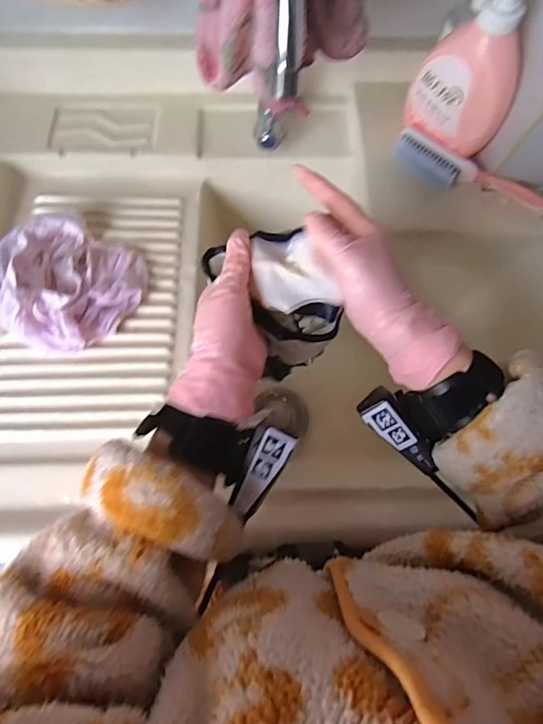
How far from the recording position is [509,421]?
11.65 inches

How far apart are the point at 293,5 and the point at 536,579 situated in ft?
1.177

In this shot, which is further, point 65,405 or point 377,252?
point 65,405

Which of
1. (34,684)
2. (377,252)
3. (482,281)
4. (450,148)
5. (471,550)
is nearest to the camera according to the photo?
(34,684)

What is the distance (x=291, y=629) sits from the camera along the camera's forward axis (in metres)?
0.231

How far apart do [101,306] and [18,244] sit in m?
0.120

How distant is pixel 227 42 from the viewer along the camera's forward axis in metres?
0.332

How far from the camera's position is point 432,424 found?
1.135 feet

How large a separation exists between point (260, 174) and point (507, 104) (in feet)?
0.946

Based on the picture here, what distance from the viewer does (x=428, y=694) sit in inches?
6.29

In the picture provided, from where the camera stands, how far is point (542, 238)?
52.6 centimetres

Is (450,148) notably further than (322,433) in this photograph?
No

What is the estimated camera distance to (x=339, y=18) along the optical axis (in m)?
0.337

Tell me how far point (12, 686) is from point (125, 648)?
5.3cm

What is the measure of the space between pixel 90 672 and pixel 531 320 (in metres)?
0.576

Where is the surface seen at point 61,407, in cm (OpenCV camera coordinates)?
(-22.3, 4.6, 46.6)

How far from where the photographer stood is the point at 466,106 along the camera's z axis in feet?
1.490

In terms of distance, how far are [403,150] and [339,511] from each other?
411mm

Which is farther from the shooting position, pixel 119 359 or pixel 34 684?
pixel 119 359

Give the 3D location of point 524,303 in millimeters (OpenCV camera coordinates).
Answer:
(321, -77, 575)

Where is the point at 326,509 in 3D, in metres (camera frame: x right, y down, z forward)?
(0.053, 0.143, 0.461)

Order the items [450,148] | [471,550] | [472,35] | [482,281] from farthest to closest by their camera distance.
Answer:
1. [482,281]
2. [450,148]
3. [472,35]
4. [471,550]

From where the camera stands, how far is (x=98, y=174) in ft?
1.720
